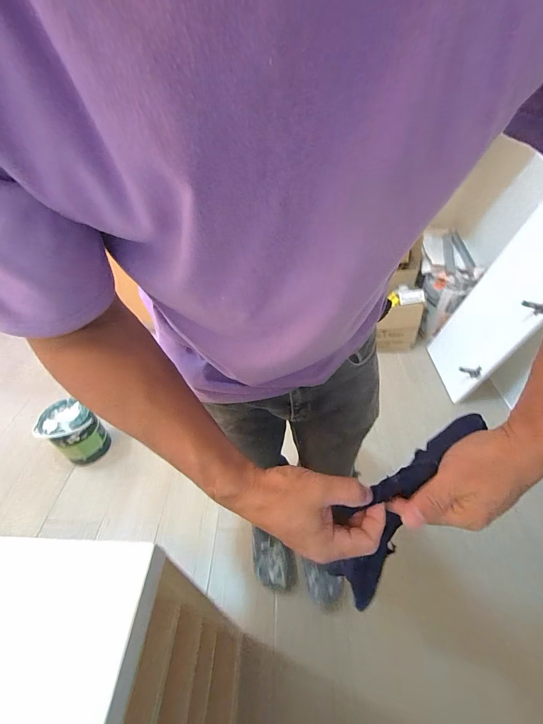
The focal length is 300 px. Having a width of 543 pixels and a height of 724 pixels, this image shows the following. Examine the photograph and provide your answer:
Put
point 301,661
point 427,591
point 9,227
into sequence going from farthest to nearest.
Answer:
point 427,591 > point 301,661 > point 9,227

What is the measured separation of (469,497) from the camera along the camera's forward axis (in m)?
0.256

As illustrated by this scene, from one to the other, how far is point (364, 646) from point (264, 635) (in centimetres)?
25.3

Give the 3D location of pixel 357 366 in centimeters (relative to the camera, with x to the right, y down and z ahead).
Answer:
(13.9, 0.8, 49.5)

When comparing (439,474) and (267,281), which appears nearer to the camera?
(267,281)

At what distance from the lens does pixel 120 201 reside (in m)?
0.177

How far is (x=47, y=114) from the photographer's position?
0.457ft

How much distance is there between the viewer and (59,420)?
1.059m

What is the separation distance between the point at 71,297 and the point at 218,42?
7.88 inches

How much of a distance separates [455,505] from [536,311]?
106.9 centimetres

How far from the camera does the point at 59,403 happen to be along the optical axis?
3.650 ft

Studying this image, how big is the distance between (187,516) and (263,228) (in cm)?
106.2

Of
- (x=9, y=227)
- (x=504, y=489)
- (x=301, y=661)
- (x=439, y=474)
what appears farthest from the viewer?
(x=301, y=661)

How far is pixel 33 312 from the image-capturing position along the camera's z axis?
0.237m

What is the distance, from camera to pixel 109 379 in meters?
0.277

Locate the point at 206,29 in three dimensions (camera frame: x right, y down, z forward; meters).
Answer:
(-0.024, -0.121, 0.111)

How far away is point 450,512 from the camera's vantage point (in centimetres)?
27.0

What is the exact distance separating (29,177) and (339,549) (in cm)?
34.3

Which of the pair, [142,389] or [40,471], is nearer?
[142,389]

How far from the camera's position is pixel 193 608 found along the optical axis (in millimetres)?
489

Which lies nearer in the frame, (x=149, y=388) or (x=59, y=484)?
(x=149, y=388)

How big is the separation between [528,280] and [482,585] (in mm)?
994

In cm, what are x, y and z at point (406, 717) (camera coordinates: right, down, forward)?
(29.9, 78.9, 67.7)
